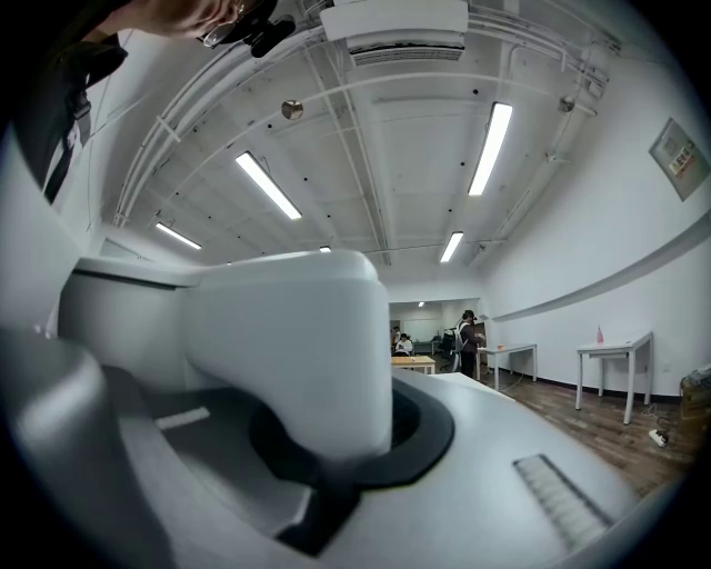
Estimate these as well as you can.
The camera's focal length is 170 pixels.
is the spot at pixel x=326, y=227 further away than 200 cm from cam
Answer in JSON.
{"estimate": true}

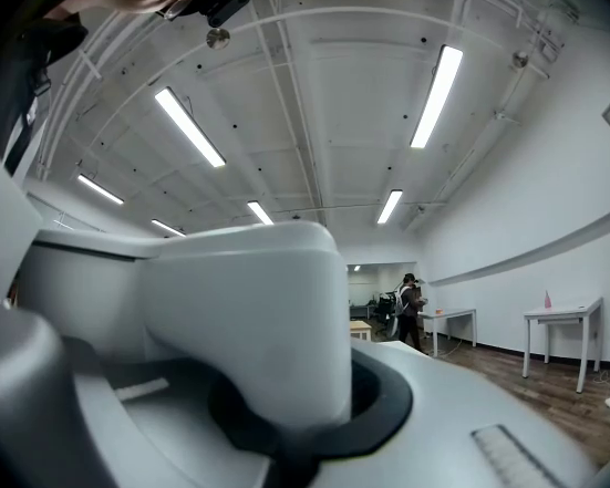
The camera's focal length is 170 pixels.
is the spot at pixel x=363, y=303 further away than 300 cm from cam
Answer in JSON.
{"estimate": true}

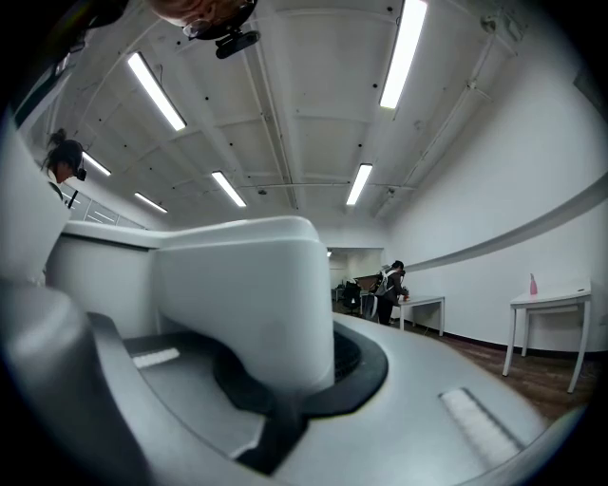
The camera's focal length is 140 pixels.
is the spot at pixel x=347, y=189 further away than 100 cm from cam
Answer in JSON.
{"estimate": true}

